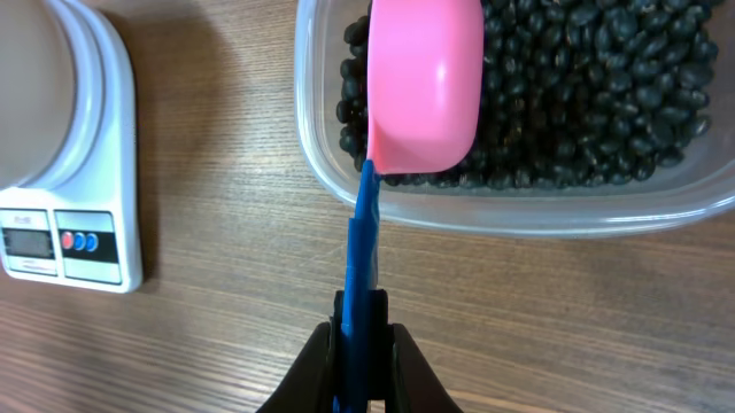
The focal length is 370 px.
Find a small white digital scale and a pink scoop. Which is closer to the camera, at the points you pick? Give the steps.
Small white digital scale: pixel (70, 241), depth ~ 28.3 cm
Pink scoop: pixel (425, 46), depth ~ 11.5 cm
Comparison: 11.5 < 28.3
Closer: pink scoop
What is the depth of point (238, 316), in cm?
25.4
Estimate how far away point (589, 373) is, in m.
0.181
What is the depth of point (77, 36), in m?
0.244
